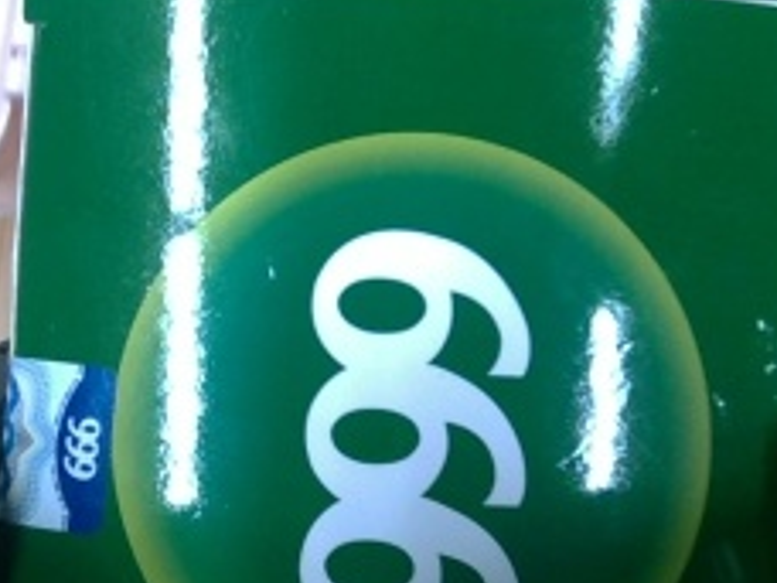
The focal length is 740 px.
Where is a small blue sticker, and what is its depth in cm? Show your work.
Position in the image: (52, 485)
Edge pixels: (49, 526), (66, 363)
Apparent span = sqrt((66 - 49)**2 + (526 - 363)**2) = 164 px
Actual span ~ 1.6 cm
Depth = focal length * actual span / apparent span = 740 * 1.6 / 164 = 7.2 cm
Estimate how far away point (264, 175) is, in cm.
7.1
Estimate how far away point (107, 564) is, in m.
0.071
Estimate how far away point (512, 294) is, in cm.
7.1
